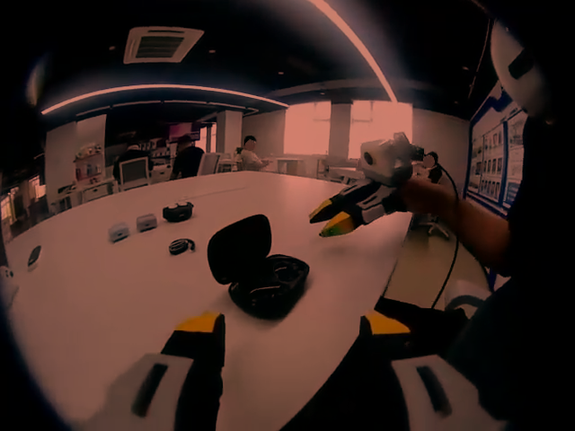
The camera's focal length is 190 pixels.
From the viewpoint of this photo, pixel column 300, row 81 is 3.49 m away.
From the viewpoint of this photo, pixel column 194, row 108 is 4.59 m away.
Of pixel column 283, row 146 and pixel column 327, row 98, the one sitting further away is pixel column 283, row 146.
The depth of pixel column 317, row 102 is 4.63 m.
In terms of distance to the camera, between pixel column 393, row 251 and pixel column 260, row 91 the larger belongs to pixel column 260, row 91.
